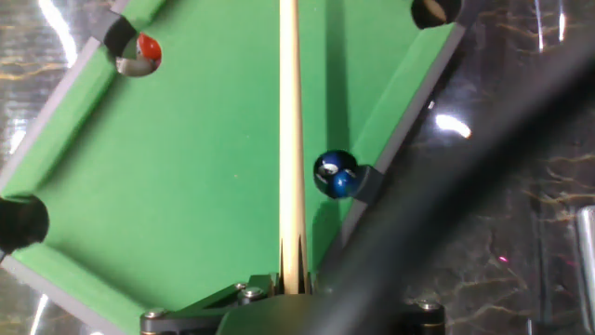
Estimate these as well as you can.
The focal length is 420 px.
the depth at the point at (118, 85)? [cm] Reply in plain English. I'd say 31.1 cm.
What's the z-distance of the point at (511, 270) from the camera? [cm] Reply in plain English. Around 34.1 cm.
Kindly provide the distance between the point at (212, 113) and the point at (180, 160). [cm] Reply in plain English. I get 4.2 cm.
